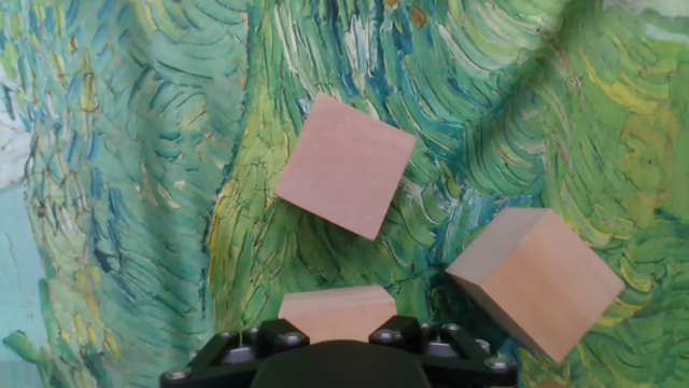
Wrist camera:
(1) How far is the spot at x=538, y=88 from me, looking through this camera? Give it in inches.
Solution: 12.8 inches.
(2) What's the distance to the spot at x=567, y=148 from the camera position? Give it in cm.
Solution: 32.8 centimetres.
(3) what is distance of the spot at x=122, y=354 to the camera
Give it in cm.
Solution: 28.7 centimetres.
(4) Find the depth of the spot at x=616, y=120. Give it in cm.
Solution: 33.3 centimetres.
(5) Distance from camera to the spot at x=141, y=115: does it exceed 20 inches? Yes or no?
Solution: No.
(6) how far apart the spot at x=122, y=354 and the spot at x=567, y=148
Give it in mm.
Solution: 309 millimetres.
